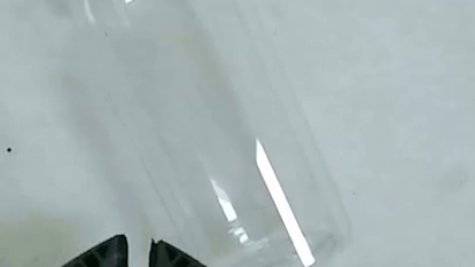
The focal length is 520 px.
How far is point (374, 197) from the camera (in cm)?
16.0
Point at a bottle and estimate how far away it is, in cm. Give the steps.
Position in the image: (241, 183)
Endpoints: (125, 134), (265, 65)
Span in pixels = √((265 - 125)² + (134 - 65)²) = 156 px
True span ≈ 4.7 cm
Depth = focal length · true span / span in pixels = 520 · 4.7 / 156 = 15.7 cm
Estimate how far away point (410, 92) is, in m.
0.160
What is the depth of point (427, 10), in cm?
15.8
